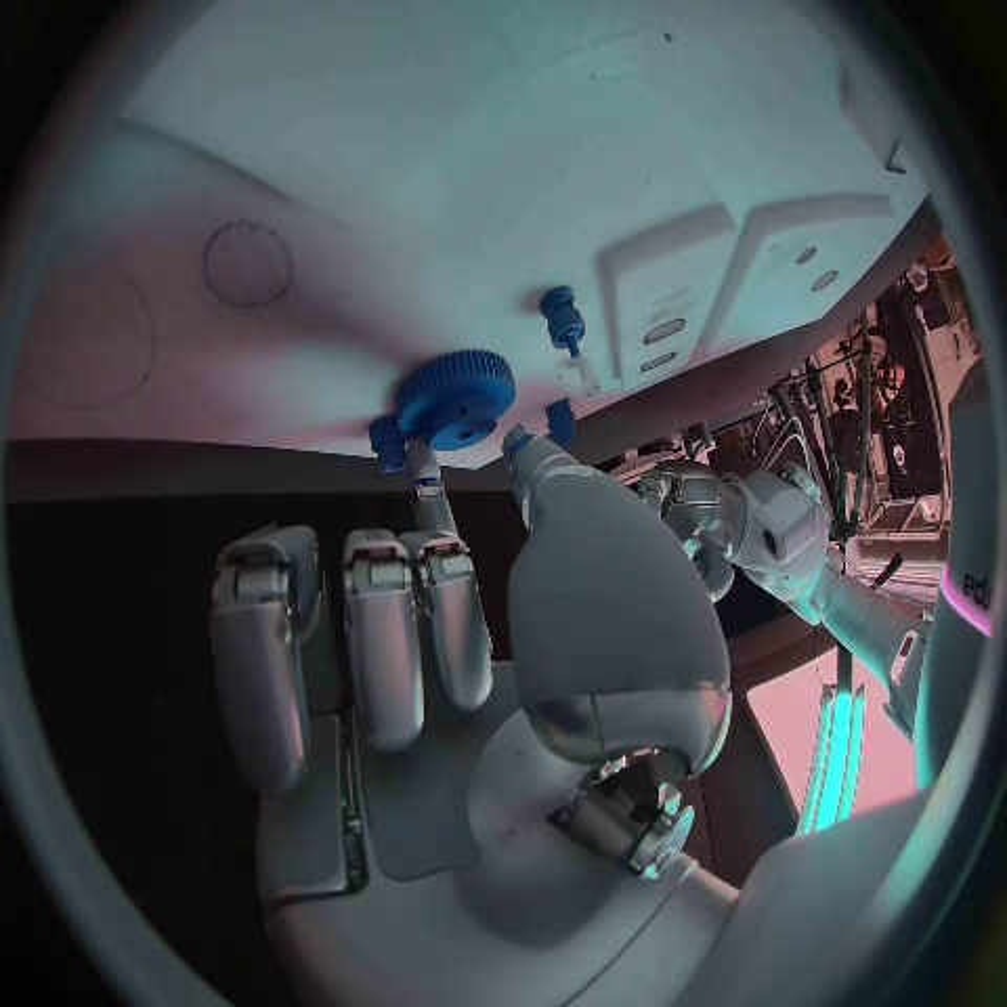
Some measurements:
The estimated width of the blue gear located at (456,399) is 5.5 centimeters.
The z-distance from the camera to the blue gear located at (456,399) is 12.4 centimeters.
